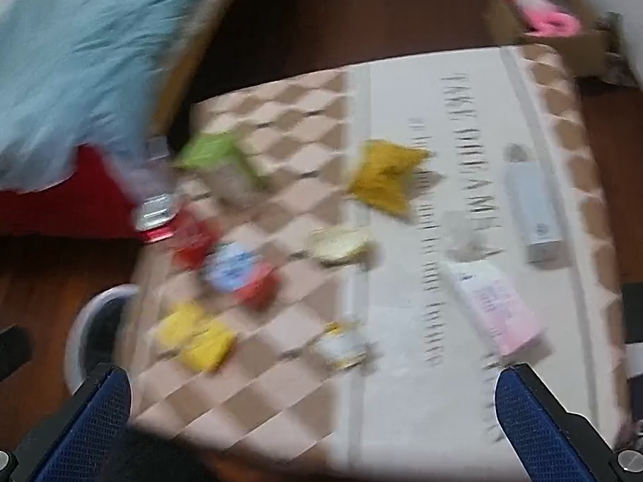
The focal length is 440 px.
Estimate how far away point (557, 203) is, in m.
0.420
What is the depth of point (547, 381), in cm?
34.0
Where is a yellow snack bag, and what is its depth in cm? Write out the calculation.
Location: (381, 181)
Edges: (375, 207), (399, 145)
Span in the image = sqrt((399 - 375)^2 + (207 - 145)^2) = 66 px
True span ≈ 7.5 cm
Depth = focal length * true span / span in the image = 440 * 7.5 / 66 = 50.0 cm
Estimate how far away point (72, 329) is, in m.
1.221
